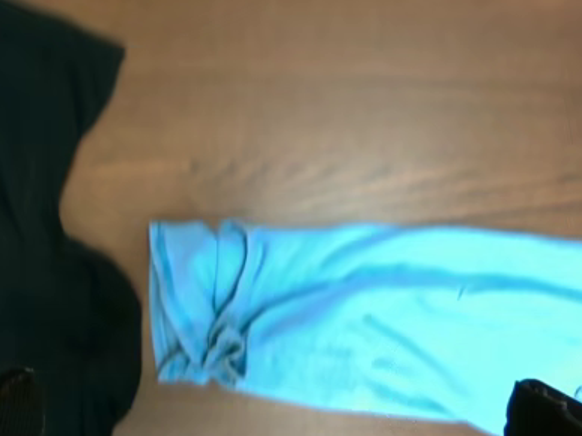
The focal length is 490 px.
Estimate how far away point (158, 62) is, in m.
0.46
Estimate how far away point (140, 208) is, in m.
0.45
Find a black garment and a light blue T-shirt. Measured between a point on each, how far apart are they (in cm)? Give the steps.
Black garment: pixel (9, 299), depth ≈ 42.0 cm
Light blue T-shirt: pixel (381, 319), depth ≈ 44.8 cm
Gap in the image plane ≈ 32.7 cm
Depth gap = 44.8 − 42.0 = 2.8 cm
Straight-line distance = √(gap in the image plane² + depth gap²) = √(32.7² + 2.8²) = 32.8 cm
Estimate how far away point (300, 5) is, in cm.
47.5
